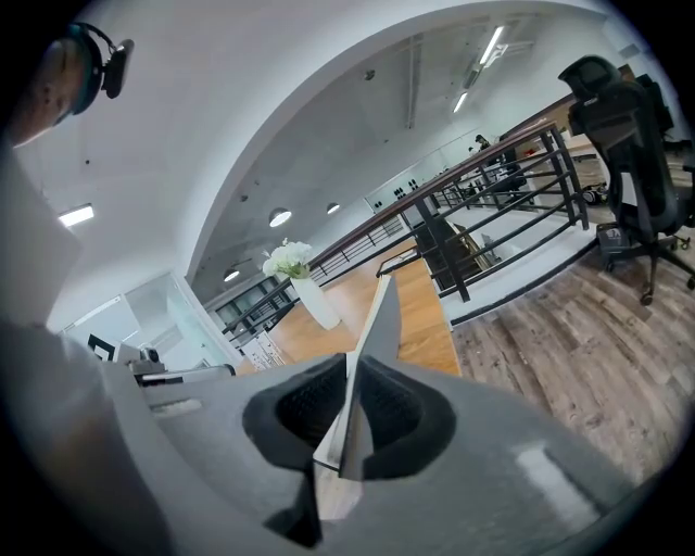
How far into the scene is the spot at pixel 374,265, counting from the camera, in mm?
Approximately 916 mm
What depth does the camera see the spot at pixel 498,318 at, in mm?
Approximately 888 mm
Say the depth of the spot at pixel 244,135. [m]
Approximately 1.04 m
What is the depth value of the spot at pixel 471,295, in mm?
Approximately 1132 mm
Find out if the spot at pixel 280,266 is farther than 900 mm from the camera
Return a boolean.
False
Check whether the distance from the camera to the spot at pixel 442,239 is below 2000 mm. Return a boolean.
True
